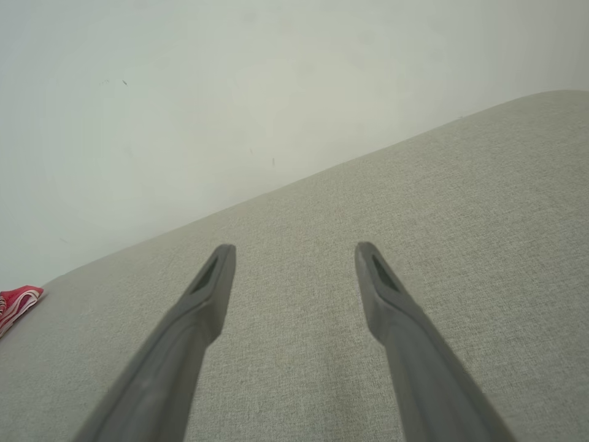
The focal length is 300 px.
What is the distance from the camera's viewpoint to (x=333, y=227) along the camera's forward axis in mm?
317

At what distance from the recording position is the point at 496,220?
0.236 meters

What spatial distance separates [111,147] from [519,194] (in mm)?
730

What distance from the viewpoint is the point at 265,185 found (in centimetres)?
68.3

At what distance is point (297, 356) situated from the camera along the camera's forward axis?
0.213 meters

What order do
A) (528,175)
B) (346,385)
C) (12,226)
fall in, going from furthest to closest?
(12,226)
(528,175)
(346,385)

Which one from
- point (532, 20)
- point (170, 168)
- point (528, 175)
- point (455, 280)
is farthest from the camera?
point (170, 168)

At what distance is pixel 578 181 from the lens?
23.4 cm

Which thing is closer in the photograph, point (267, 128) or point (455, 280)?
point (455, 280)

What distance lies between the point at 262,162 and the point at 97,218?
0.450m

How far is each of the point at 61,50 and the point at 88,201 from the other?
0.319 m

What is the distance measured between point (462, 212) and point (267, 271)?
18.9cm

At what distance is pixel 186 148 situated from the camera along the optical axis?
0.654 meters

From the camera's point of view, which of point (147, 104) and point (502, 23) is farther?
point (147, 104)

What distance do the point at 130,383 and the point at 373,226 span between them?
258mm

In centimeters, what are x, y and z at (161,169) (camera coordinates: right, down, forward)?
(-29.2, -11.4, 68.2)

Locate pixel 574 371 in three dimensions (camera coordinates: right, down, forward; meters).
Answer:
(0.146, 0.078, 0.139)

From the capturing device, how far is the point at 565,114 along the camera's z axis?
1.094 feet

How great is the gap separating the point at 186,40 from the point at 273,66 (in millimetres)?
158

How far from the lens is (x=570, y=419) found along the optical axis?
12.7 cm

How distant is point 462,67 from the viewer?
1.773 feet

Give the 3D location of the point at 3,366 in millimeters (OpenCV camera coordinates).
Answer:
(-395, 197, 388)

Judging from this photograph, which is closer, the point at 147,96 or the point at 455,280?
the point at 455,280
